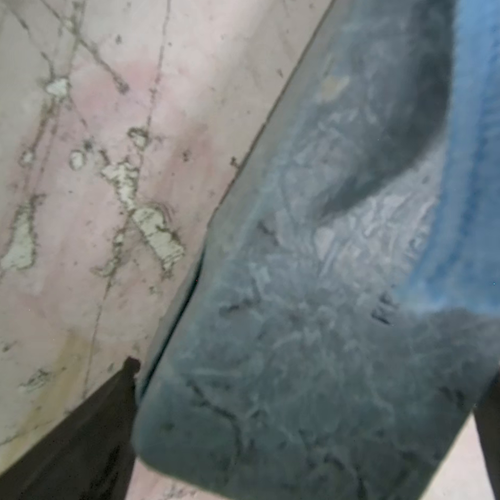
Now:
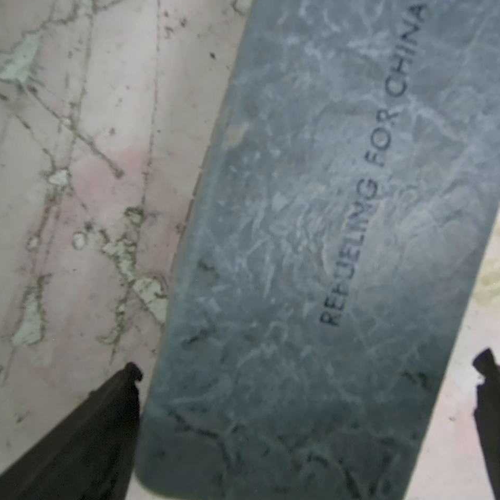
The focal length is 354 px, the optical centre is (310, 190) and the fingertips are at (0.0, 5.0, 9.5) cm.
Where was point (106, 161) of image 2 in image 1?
[110, 73]
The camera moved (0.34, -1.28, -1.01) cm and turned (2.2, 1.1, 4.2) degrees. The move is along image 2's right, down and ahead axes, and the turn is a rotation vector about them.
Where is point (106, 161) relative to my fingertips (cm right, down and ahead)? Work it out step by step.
Same point in image 1: (110, 73)
Lens distortion: small
Corrected for the turn = (110, 73) rotated by (-2.2, -1.1, -4.2) degrees = (96, 102)
Disparity in y = 102 − 161 = -59 px
Pixels from centre = 102 − 190 = -88 px
Depth = (focal length × move down − pixels from centre × move ahead) ÷ disparity = (354 × (-1.28) − (-88) × (-1.01)) ÷ (-59) = (-453.12 − 88.88) ÷ (-59) = -542 ÷ (-59) = 9.2 cm
Right of the camera = (x − centre x) × depth ÷ focal length = (106 − 310) × 9.2 ÷ 354 = -5.3 cm
Down from the camera = (y − centre y) × depth ÷ focal length = (161 − 190) × 9.2 ÷ 354 = -0.8 cm
From the fingertips = (right, down, depth) − fingertips = (-5.3, -0.8, 9.2) − (0.0, 5.0, 9.5) = (-5.3, -5.8, -0.3) cm
Between the fingers? no
